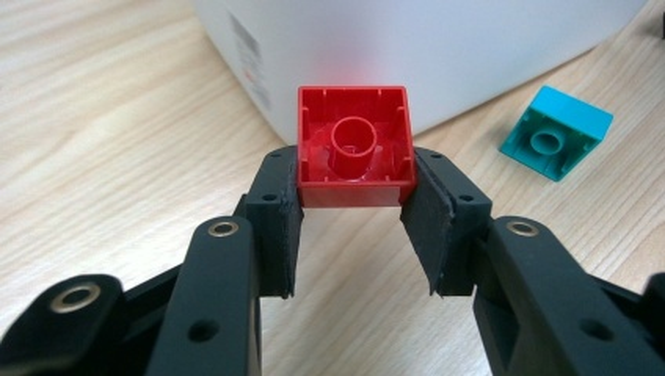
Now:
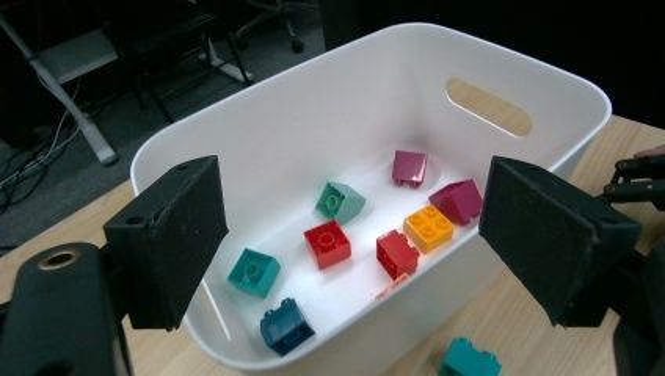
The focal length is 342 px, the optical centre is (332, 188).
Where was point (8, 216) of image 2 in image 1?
out of view
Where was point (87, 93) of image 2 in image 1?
out of view
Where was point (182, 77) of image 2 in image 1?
out of view
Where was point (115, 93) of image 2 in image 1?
out of view
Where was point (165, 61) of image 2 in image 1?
out of view
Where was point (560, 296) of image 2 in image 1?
on the gripper
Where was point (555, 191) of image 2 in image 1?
on the gripper
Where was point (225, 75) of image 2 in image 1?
out of view
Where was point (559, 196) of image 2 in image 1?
on the gripper
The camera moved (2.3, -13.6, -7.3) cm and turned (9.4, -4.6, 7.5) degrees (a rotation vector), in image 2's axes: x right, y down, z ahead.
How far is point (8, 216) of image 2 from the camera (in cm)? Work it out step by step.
Same point in image 1: out of view, so can't triangulate
Depth ≈ 143.5 cm
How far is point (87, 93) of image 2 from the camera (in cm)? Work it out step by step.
Same point in image 1: out of view, so can't triangulate
Depth ≈ 190.1 cm
